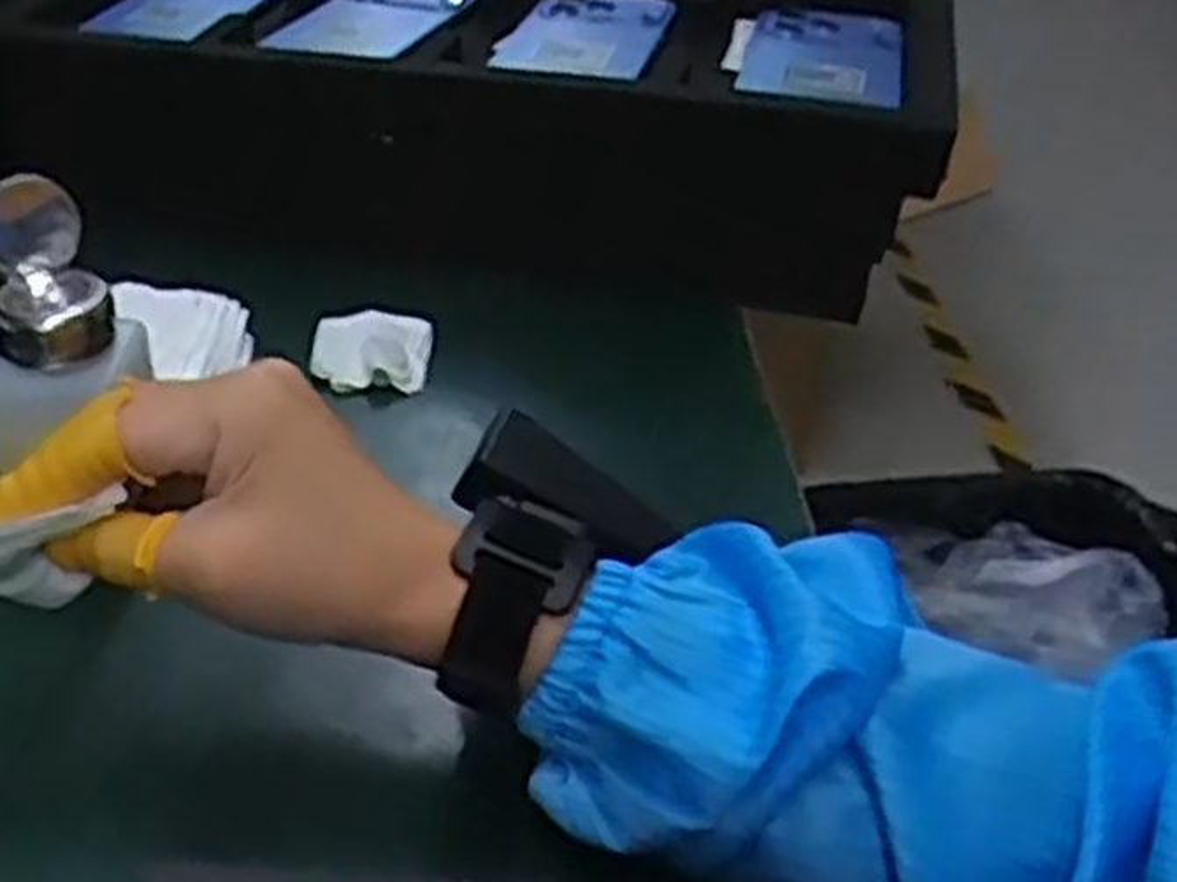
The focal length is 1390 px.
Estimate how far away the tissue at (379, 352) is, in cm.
61.9
